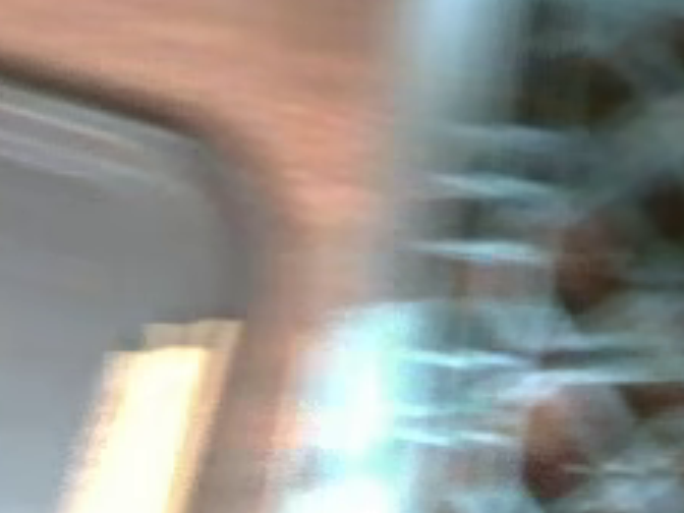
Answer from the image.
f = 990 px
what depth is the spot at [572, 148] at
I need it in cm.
about 29.3 cm
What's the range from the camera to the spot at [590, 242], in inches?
about 11.5 in
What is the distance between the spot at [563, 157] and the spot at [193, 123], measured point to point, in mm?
about 111 mm
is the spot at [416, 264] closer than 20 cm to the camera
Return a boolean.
false
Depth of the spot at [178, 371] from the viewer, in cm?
about 28.8 cm
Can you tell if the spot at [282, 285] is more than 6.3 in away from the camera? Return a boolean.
true
